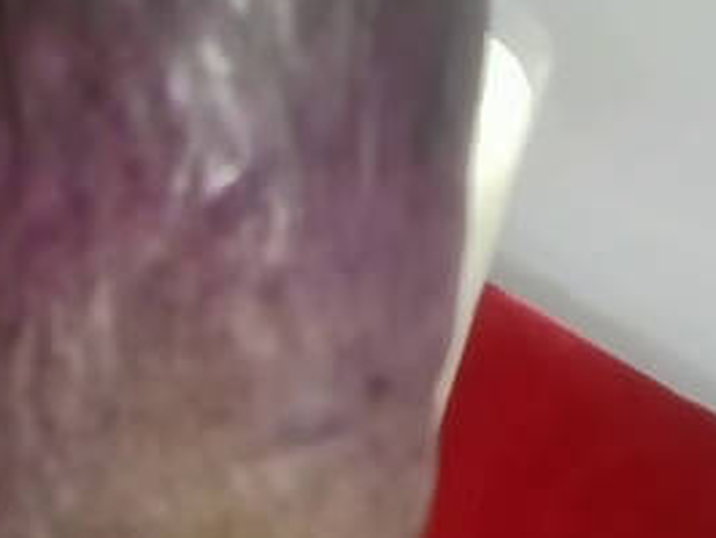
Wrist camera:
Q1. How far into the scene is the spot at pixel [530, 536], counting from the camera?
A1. It's roughly 42.1 cm from the lens.

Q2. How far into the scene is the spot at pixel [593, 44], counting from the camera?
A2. It's roughly 46.2 cm from the lens.

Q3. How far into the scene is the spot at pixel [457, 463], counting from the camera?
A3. It's roughly 43.3 cm from the lens.

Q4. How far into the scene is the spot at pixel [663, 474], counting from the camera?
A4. It's roughly 44.2 cm from the lens.

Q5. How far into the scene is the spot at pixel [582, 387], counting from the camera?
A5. It's roughly 45.8 cm from the lens.

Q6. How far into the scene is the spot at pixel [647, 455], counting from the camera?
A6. It's roughly 44.5 cm from the lens.

